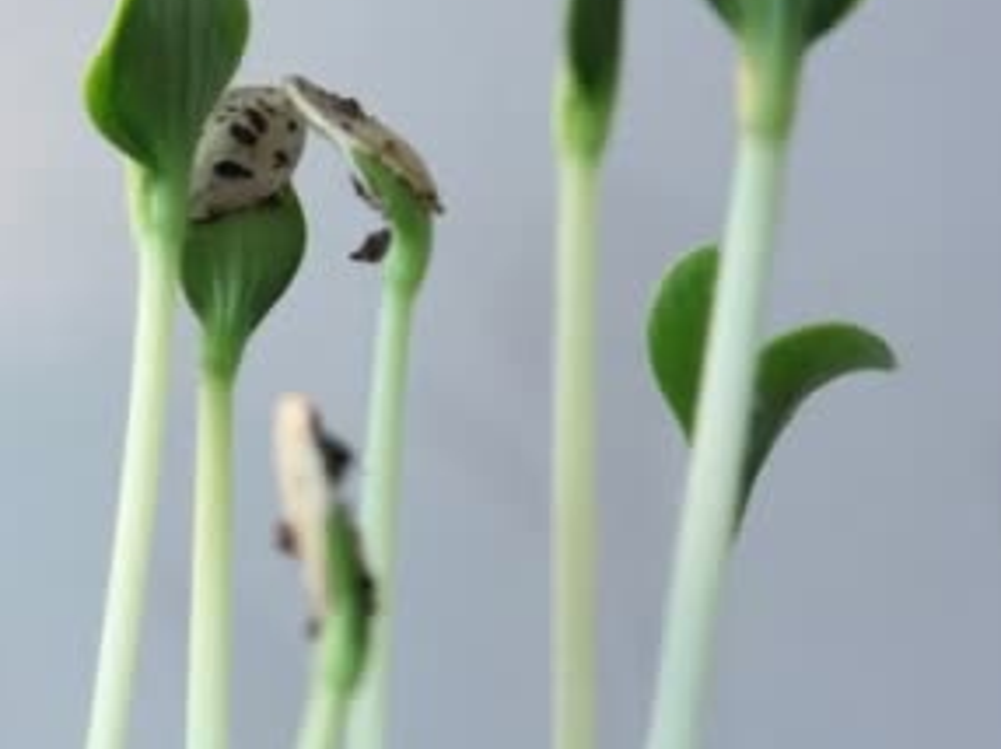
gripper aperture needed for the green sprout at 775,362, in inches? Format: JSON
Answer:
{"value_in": 0.7}
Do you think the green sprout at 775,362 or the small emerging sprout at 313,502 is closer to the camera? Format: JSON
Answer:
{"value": "small emerging sprout"}
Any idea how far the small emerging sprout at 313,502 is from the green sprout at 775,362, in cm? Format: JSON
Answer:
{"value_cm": 7.1}
